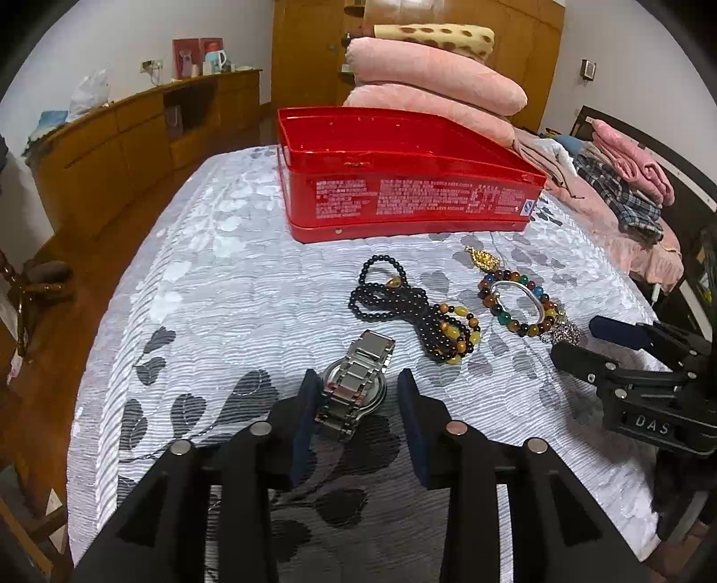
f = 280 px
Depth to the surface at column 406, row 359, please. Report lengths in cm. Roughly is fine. 14 cm
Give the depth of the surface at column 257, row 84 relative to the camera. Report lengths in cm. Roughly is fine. 188 cm
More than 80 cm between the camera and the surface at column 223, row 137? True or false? True
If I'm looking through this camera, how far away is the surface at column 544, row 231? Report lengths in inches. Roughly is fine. 10 in
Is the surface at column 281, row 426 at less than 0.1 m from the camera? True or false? True
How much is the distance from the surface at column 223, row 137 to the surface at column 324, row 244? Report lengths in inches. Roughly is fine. 88 in
